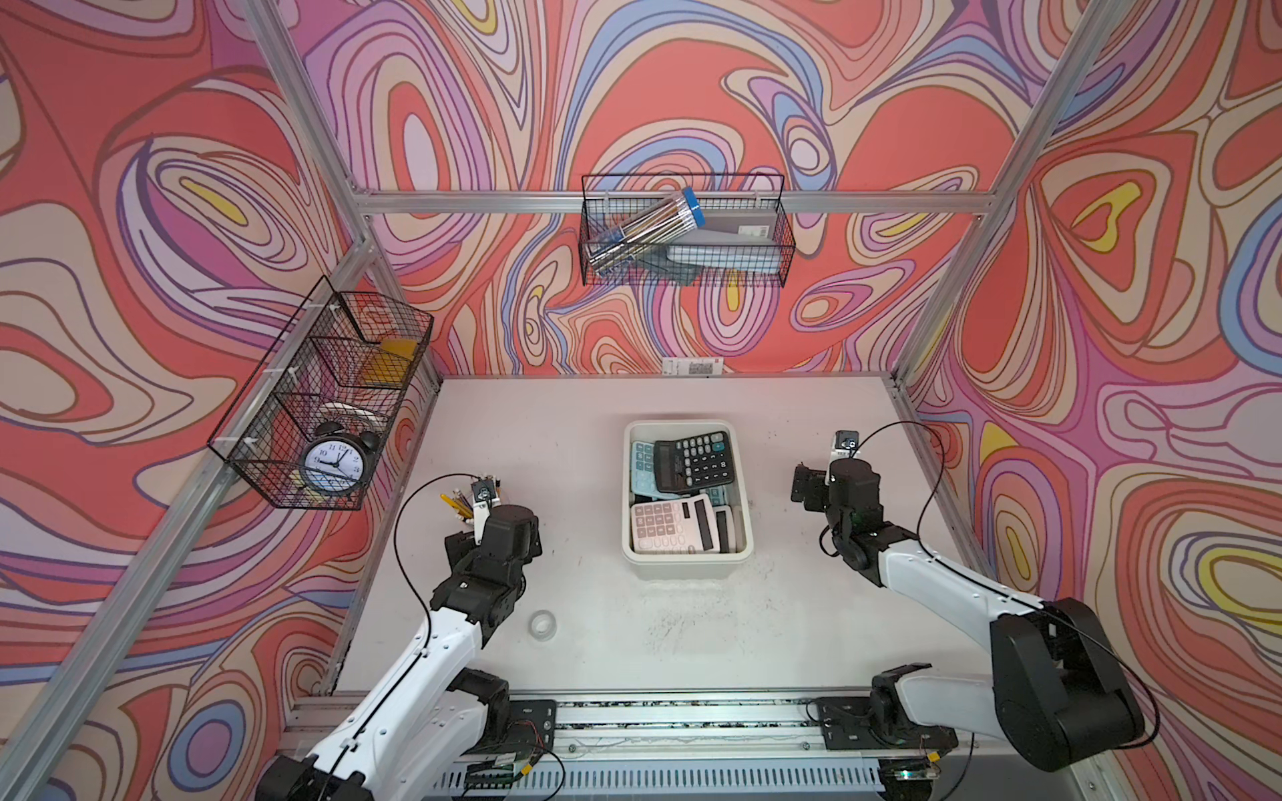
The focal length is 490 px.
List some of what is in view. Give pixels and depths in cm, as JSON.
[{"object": "yellow sticky notes", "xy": [389, 364], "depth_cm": 79.9}, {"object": "clear tape roll", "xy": [541, 623], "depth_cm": 84.9}, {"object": "grey stapler", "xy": [738, 249], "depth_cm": 89.8}, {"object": "pencil tube blue cap", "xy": [681, 213], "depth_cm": 79.1}]
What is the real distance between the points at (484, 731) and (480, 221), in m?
0.870
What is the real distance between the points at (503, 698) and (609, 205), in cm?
81.5
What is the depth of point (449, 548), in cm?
74.2
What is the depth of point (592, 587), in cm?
90.3
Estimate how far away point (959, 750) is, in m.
0.727
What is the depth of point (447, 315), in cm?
112.3
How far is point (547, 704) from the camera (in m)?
0.762
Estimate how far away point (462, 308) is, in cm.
111.5
